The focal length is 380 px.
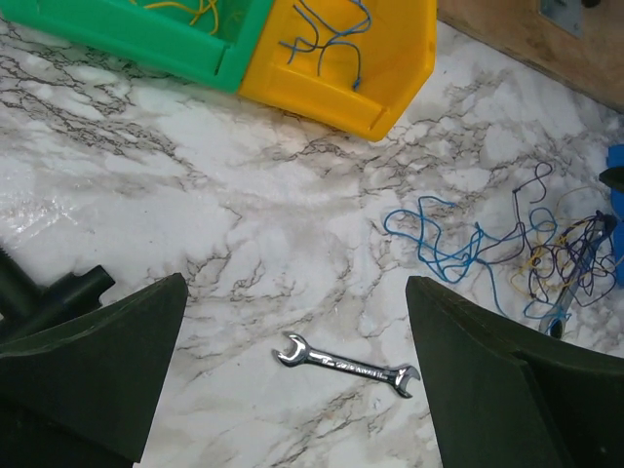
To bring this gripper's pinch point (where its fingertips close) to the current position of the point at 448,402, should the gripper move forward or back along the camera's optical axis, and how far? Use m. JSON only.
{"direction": "back", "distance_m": 0.041}

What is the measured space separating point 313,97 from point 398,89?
0.067 meters

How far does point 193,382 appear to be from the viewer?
25.1 cm

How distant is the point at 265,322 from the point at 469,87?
1.075 feet

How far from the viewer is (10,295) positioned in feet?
0.617

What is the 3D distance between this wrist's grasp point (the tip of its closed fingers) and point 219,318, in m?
0.132

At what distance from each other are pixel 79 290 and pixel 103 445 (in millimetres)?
134

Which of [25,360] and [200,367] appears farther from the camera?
[200,367]

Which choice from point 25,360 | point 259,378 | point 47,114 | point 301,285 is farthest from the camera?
point 301,285

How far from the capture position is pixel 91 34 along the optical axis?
19.8 cm

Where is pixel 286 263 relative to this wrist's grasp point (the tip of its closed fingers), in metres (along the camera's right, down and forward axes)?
(-0.015, 0.000, 0.139)

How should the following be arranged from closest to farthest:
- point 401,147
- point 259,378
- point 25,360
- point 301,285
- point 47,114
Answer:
1. point 25,360
2. point 47,114
3. point 259,378
4. point 301,285
5. point 401,147

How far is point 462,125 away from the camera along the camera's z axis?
1.308 feet

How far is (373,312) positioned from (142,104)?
0.237 m

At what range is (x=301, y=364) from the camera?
289 mm

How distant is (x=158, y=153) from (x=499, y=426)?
0.236m

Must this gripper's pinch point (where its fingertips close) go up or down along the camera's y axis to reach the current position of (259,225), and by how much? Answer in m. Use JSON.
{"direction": "up", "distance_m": 0.028}

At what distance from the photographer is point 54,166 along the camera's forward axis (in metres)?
0.215

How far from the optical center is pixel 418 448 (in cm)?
35.3

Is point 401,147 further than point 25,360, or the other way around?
point 401,147

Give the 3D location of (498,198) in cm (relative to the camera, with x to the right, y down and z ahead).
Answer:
(20.7, -4.5, 42.7)

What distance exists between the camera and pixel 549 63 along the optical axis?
47.0 centimetres

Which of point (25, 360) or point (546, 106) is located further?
point (546, 106)

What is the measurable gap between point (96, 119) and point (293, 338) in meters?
0.196

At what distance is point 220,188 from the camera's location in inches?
10.43

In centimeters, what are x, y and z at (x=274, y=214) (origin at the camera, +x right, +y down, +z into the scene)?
(-3.0, -1.8, 28.5)

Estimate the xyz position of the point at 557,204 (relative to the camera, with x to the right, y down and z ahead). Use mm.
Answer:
(314, -45, 490)
